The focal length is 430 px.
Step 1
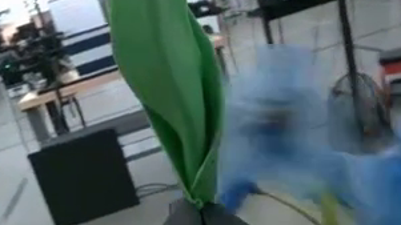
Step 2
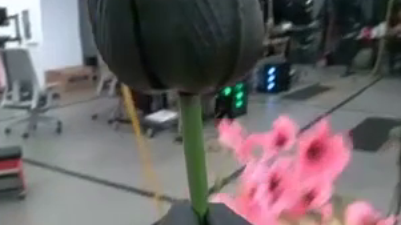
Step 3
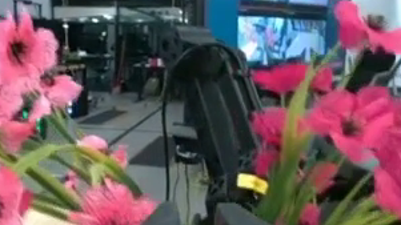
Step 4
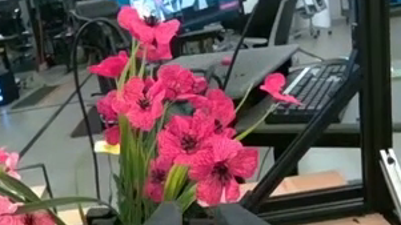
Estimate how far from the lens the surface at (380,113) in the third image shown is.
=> 19.1 cm
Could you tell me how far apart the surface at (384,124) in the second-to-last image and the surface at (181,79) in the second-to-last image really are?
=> 46.5 cm
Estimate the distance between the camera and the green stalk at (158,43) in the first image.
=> 9.9 cm
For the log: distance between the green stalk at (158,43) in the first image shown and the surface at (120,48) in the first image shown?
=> 1.0 cm
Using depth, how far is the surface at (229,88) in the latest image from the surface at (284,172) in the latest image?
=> 41.2 cm
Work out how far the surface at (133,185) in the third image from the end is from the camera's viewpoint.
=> 320.2 cm
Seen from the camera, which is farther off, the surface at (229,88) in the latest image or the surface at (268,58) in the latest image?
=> the surface at (268,58) in the latest image
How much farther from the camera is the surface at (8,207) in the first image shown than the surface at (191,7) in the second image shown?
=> 297.7 cm
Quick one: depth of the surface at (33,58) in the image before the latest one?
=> 19.0 cm
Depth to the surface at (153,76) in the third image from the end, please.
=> 9.3 cm
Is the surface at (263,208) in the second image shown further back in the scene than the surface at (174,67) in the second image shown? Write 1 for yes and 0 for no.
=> 1
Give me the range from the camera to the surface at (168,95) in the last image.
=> 26.5 cm
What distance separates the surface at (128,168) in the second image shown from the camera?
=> 354.3 cm
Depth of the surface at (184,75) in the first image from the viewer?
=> 10.2 cm
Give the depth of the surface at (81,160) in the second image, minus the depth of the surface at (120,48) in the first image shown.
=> 364.7 cm
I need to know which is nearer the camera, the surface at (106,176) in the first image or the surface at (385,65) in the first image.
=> the surface at (106,176) in the first image
